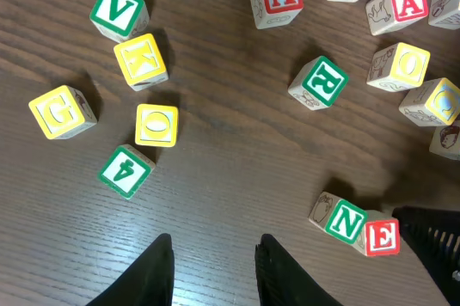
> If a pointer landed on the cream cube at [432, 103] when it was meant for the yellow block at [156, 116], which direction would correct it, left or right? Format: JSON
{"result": "left"}
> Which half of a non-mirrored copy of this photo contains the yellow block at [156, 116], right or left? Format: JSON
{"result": "left"}
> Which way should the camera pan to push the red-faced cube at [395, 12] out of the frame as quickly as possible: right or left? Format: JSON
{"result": "left"}
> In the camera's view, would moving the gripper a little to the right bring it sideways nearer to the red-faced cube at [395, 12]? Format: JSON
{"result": "yes"}
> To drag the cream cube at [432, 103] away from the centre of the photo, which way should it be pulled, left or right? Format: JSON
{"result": "right"}
